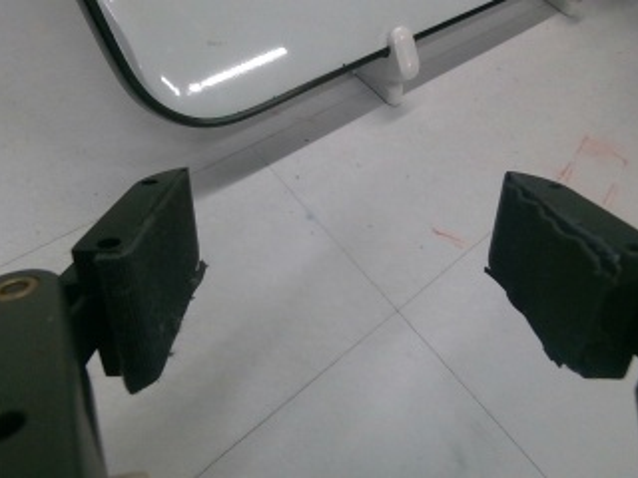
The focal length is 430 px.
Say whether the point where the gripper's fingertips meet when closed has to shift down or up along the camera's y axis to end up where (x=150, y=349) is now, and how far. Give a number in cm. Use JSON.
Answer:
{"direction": "down", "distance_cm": 2.5}

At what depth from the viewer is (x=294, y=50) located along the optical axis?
0.542ft

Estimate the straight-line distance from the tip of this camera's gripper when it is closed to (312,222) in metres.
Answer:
0.067

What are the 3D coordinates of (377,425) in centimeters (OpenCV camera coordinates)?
(1.9, 6.0, 14.0)

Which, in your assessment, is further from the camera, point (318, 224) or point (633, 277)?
point (318, 224)

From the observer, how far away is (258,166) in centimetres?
18.3

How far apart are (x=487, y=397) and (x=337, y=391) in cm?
5.3

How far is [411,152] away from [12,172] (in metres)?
0.164

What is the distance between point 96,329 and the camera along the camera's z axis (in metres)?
0.077

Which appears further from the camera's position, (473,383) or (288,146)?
(288,146)

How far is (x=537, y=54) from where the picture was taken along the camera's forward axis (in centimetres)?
25.8

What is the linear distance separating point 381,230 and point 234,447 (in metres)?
0.097

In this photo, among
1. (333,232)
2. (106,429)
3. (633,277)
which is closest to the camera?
(633,277)

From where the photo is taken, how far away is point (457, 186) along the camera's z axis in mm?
197

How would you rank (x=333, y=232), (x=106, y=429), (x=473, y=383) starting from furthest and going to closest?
(x=333, y=232), (x=473, y=383), (x=106, y=429)

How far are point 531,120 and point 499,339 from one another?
0.128 metres

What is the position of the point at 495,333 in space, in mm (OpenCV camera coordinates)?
(67, 36, 163)

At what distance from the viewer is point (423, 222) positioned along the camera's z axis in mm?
183

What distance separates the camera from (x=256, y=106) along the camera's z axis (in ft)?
0.531

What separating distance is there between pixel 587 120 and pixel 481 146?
75mm

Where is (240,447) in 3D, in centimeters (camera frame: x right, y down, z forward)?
(-2.4, 6.3, 13.0)

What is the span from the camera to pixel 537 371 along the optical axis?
0.158 m

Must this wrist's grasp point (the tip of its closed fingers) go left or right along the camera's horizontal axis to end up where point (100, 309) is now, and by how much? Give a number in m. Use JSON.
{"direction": "left", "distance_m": 0.043}

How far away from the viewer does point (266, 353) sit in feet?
0.476

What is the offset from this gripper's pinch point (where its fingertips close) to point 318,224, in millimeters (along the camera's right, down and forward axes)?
(-5, -1, 66)

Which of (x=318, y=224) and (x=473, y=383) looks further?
(x=318, y=224)

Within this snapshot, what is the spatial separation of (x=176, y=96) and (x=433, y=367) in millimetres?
128
